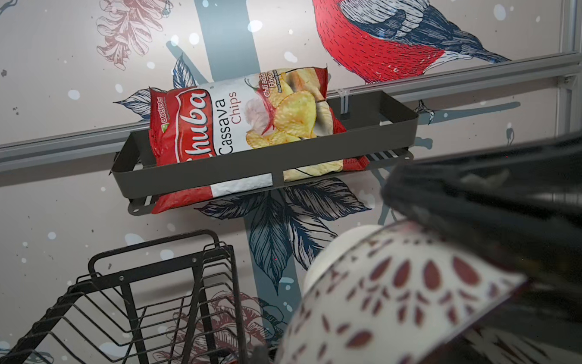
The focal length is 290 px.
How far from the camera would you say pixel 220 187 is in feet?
1.203

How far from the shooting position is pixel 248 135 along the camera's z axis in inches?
15.39

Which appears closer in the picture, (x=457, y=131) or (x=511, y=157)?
(x=511, y=157)

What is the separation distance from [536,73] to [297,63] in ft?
1.397

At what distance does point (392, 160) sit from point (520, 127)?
0.372 metres

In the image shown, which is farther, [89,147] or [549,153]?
[89,147]

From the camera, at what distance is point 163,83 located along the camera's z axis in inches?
19.22

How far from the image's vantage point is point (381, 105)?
0.493m

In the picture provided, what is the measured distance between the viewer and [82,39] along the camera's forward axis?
1.491 ft

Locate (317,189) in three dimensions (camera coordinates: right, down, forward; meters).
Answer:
(0.050, 0.015, 0.565)

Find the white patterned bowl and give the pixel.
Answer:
[381,332]

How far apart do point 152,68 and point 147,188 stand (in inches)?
9.24

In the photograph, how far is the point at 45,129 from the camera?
1.512 feet

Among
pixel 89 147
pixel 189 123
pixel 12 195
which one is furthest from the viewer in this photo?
pixel 12 195

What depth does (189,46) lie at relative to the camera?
1.599 ft

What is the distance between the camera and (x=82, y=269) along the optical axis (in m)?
0.506

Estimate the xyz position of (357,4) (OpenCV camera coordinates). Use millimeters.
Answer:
(114, -289, 521)

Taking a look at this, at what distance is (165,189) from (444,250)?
1.140ft
